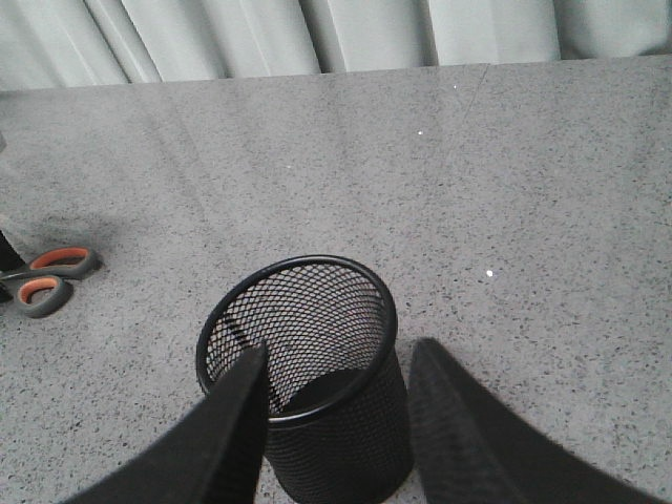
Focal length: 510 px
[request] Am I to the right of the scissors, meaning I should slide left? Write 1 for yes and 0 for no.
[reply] 1
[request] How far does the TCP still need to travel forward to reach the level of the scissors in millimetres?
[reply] Roughly 310 millimeters
